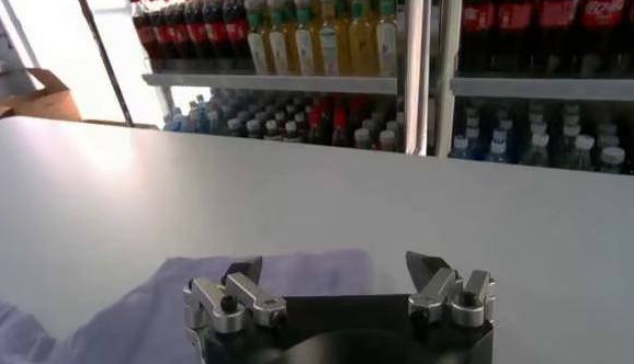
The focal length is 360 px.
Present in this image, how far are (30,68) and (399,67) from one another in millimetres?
2871

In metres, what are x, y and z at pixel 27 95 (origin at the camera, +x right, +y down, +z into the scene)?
(-1.936, -0.577, 2.479)

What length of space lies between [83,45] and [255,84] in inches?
75.71

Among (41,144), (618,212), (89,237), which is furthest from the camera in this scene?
(41,144)

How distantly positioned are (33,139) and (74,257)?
1.215 feet

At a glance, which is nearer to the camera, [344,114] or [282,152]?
[282,152]

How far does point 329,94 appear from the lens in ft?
3.67

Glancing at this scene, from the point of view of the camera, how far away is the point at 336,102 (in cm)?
107.2

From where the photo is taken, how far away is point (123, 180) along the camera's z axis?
1.321 feet

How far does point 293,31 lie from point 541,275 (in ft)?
2.82

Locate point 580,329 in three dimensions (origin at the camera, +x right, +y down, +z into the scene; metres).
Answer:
(0.140, 0.078, 0.187)

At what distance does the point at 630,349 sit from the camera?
0.17 metres

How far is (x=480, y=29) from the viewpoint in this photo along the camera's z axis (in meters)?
0.73

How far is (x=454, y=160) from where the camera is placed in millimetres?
346

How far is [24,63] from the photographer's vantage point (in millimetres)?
2658

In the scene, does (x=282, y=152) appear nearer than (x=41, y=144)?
Yes

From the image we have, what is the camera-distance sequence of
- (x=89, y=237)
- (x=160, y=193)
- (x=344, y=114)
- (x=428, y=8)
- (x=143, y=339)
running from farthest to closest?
(x=344, y=114)
(x=428, y=8)
(x=160, y=193)
(x=89, y=237)
(x=143, y=339)

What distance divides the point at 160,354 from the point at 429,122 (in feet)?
2.58

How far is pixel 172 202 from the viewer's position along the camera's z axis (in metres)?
0.35

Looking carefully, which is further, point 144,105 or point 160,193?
point 144,105

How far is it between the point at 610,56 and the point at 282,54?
714 millimetres

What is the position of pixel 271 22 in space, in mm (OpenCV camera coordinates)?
(-118, -416, 953)

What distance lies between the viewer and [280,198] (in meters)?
0.33
